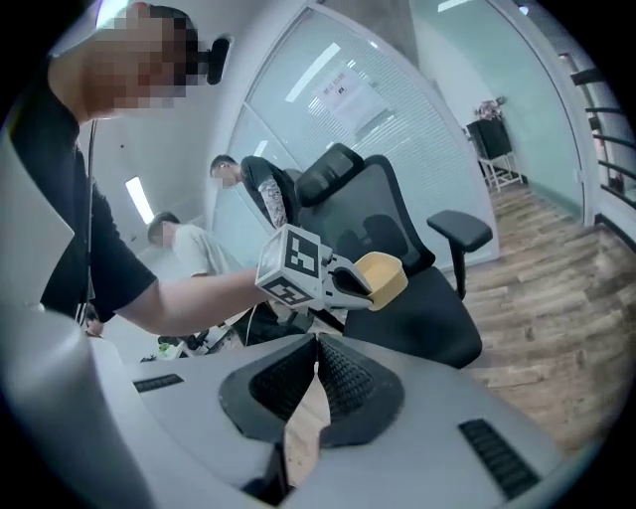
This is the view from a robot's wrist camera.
extra camera distance the surface at 296,163 compared to the surface at 337,144 = 0.63 m
the surface at 445,293 depth value = 0.44 m
distance from the surface at 371,221 to the surface at 256,146 = 1.47 m
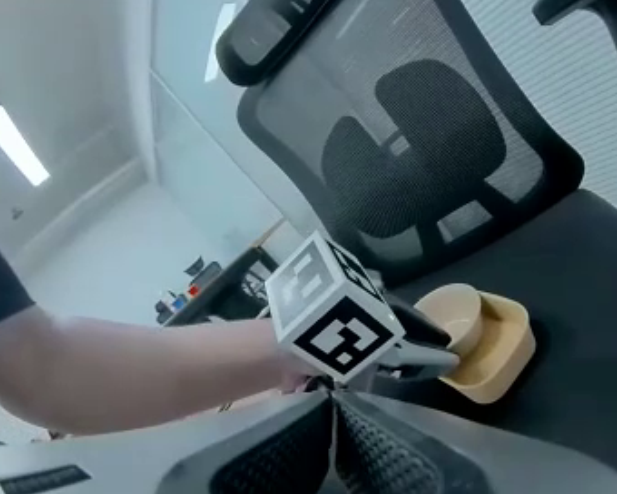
extra camera distance the surface at 229,180 compared to the surface at 512,404 = 1.99 m
the surface at 140,284 depth value = 3.25 m
distance from the surface at 521,57 to the surface at 512,404 = 0.48 m
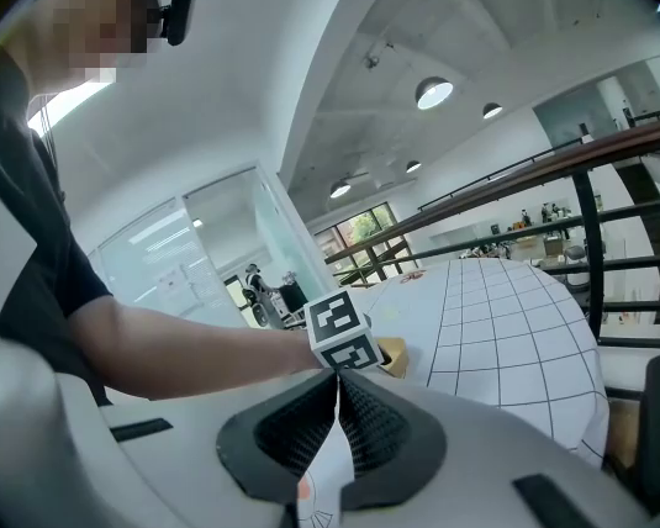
extra camera distance the surface at 386,167 compared to the surface at 233,127 = 3.05 m
the surface at 490,399 depth value = 0.16 m
distance from the surface at 353,330 to the surface at 315,323 = 0.05 m
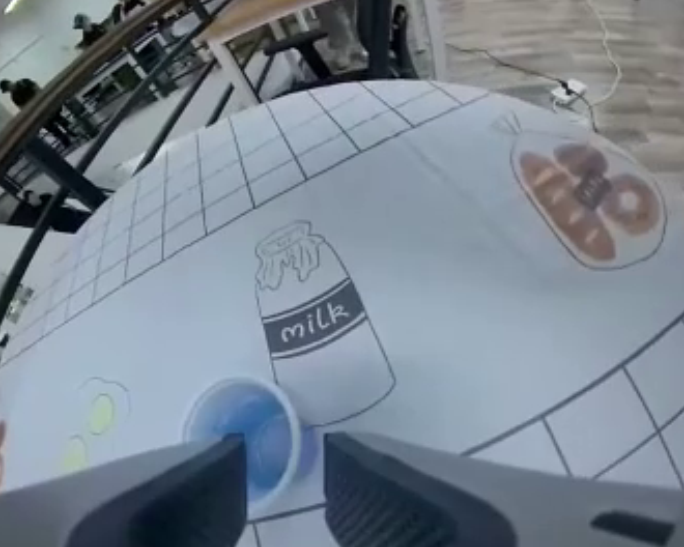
extra camera distance the surface at 303,123 compared to the surface at 220,243 = 0.08 m
the surface at 270,452 depth value = 0.21 m
distance from the surface at 98,380 to the surface at 303,123 = 0.44 m
